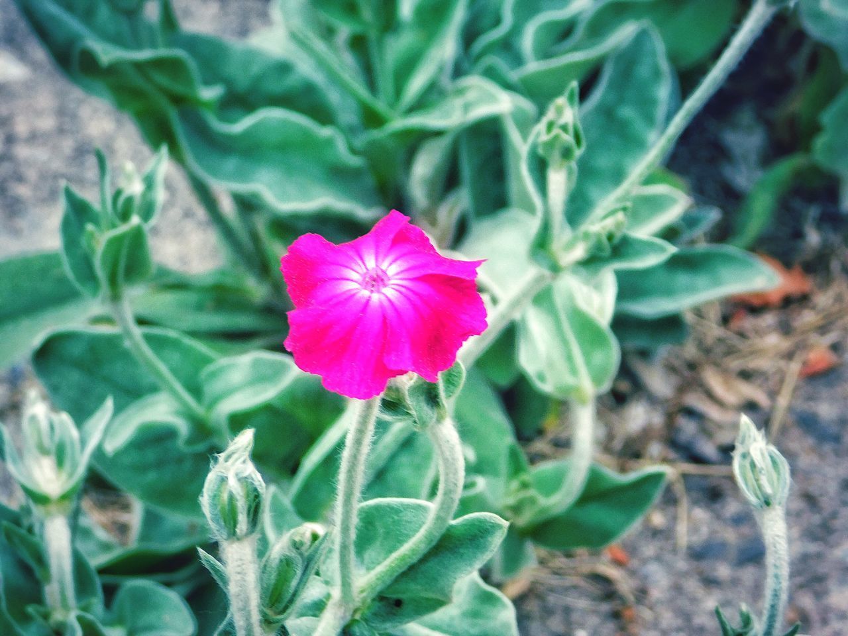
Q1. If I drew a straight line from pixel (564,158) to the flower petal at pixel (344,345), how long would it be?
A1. The real-world distance between pixel (564,158) and the flower petal at pixel (344,345) is approximately 3in.

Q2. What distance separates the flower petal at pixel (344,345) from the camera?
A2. In this image, the depth of the flower petal at pixel (344,345) is roughly 8in.

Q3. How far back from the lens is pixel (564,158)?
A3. The image puts pixel (564,158) at a depth of 11in.

